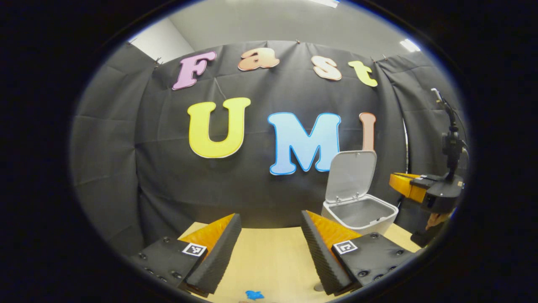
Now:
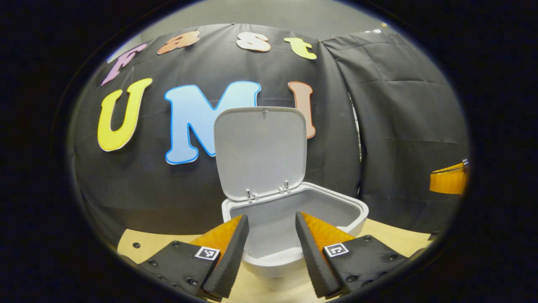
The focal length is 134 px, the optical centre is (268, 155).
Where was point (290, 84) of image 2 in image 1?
[360, 115]
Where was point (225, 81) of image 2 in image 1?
[314, 112]
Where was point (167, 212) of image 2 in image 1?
[259, 210]
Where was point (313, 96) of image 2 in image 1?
[376, 124]
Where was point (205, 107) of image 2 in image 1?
[302, 134]
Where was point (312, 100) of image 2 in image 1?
[375, 128]
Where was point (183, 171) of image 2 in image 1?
[278, 179]
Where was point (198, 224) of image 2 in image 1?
[283, 221]
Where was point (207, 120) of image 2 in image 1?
[304, 144]
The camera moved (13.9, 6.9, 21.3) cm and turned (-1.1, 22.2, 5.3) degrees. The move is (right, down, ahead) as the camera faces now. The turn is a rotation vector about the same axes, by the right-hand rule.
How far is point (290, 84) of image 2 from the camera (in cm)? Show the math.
Same point in image 1: (360, 115)
Lens distortion: too large to triangulate
Depth by eye ≈ 58.6 cm
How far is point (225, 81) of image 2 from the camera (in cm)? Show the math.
Same point in image 1: (314, 112)
Lens distortion: too large to triangulate
Depth by eye ≈ 46.2 cm
